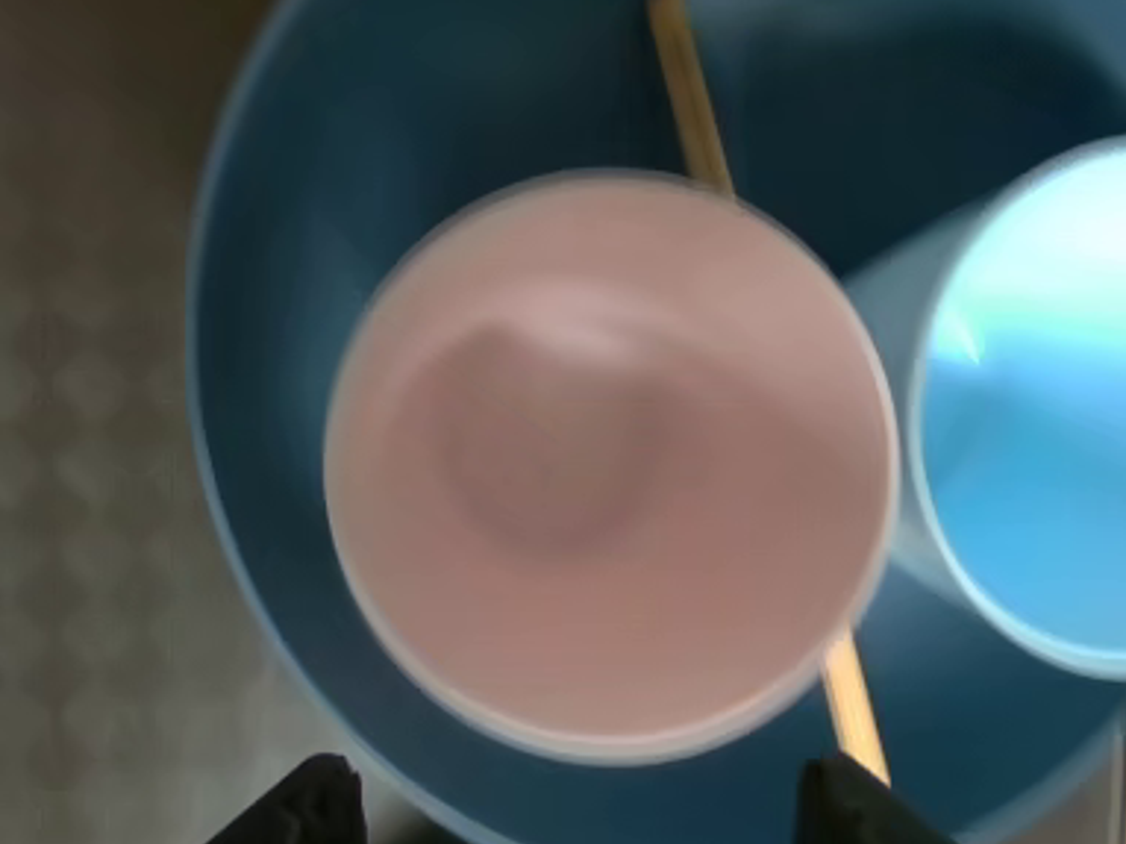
Would you mind estimating how wide the pale pink cup is?
Answer:
76 mm
For this image, determine the depth of the pale pink cup.
Answer:
The depth is 136 mm.
